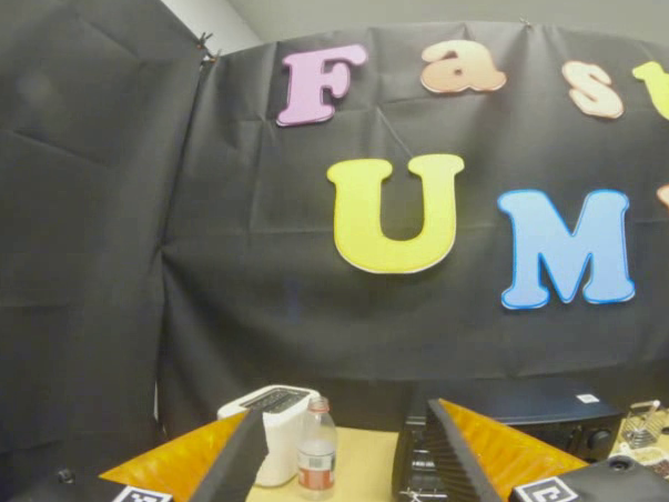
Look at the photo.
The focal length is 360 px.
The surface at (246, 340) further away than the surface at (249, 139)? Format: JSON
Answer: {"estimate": false}
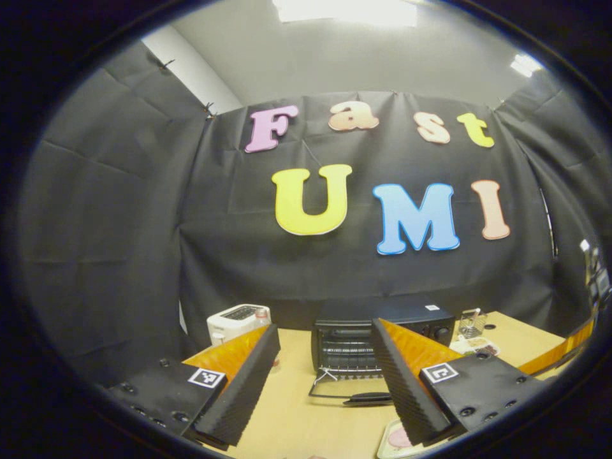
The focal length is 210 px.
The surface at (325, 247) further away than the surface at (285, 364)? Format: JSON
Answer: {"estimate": true}
